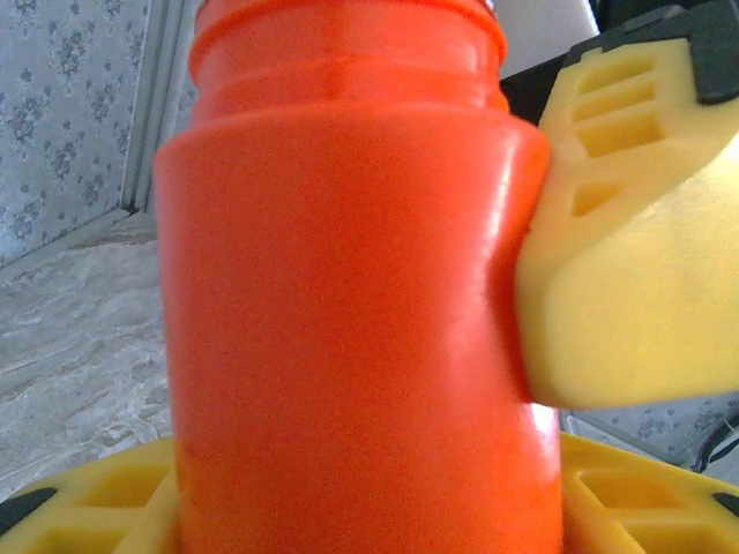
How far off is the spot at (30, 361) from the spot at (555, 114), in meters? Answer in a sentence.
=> The segment joining the spot at (555, 114) and the spot at (30, 361) has a length of 0.536 meters.
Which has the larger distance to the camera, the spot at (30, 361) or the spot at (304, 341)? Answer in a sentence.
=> Of the spot at (30, 361) and the spot at (304, 341), the camera is farther from the spot at (30, 361).
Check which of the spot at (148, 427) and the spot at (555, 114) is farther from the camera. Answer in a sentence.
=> Checking the spot at (148, 427) against the spot at (555, 114), the farther from the camera turns out to be the spot at (148, 427).
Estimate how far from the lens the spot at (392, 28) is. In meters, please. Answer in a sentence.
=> As far as I can tell, the spot at (392, 28) is 0.046 meters from the camera.
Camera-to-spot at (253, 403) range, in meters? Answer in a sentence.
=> The distance from the camera to the spot at (253, 403) is 0.047 meters.
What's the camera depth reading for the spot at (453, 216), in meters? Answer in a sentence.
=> The spot at (453, 216) is at a depth of 0.043 meters.
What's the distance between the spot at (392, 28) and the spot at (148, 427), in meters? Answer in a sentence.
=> Measured in 3D, the distance from the spot at (392, 28) to the spot at (148, 427) is 0.488 meters.
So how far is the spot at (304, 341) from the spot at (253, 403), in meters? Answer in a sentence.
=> The direct distance between the spot at (304, 341) and the spot at (253, 403) works out to 0.009 meters.
